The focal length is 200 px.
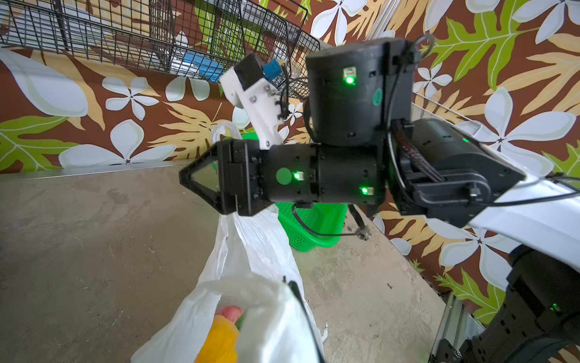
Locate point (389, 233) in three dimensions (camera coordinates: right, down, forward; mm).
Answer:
(406, 206, 811)

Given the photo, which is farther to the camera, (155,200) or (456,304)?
(456,304)

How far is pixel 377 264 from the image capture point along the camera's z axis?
24.74 inches

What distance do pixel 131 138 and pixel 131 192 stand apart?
5.17 inches

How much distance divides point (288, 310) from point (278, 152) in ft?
0.408

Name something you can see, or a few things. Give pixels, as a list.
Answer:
- peach (224, 331)

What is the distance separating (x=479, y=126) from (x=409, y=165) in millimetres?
648

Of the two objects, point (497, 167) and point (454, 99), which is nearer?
point (497, 167)

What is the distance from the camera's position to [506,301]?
28.2cm

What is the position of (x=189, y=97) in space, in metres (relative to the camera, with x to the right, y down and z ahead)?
(-0.247, -0.190, 0.513)

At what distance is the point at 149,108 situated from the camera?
0.476 m

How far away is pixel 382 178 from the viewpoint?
0.491ft

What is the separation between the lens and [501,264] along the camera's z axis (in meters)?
0.580

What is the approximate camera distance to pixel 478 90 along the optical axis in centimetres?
56.8

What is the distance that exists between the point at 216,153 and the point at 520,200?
223 millimetres

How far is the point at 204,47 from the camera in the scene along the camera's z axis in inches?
18.03

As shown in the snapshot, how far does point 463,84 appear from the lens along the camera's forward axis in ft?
1.932

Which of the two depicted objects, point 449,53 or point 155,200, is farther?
point 449,53
